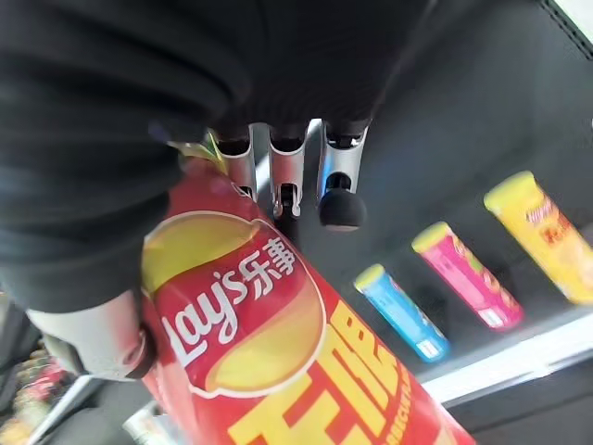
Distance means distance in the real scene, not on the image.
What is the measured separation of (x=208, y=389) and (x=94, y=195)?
0.055 m

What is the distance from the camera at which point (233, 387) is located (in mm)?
78

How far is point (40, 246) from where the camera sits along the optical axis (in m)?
0.057

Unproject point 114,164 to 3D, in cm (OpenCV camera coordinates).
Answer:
(-3.2, -1.4, 5.6)

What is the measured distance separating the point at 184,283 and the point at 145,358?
25 mm

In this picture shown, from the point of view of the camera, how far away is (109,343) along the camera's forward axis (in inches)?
2.98

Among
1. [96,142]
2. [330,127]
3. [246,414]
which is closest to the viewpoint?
[96,142]

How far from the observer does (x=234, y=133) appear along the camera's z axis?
111 millimetres

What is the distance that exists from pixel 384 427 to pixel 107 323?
0.075m

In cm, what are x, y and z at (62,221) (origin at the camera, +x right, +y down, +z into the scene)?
(-4.3, -0.3, 5.7)

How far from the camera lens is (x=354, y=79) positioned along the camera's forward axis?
6.7 centimetres

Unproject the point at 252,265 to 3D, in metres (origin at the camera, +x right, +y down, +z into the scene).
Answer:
(-0.009, 0.009, 0.090)

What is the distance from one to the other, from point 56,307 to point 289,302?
0.056m

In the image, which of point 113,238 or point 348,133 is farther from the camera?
point 348,133

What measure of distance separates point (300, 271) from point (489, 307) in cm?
40.0

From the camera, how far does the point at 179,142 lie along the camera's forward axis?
0.059 meters

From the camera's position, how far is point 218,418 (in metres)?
0.075

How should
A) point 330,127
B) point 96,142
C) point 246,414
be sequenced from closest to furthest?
point 96,142
point 246,414
point 330,127

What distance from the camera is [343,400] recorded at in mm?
76

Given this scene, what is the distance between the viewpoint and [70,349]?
0.073 metres

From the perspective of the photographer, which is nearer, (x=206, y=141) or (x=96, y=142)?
(x=96, y=142)
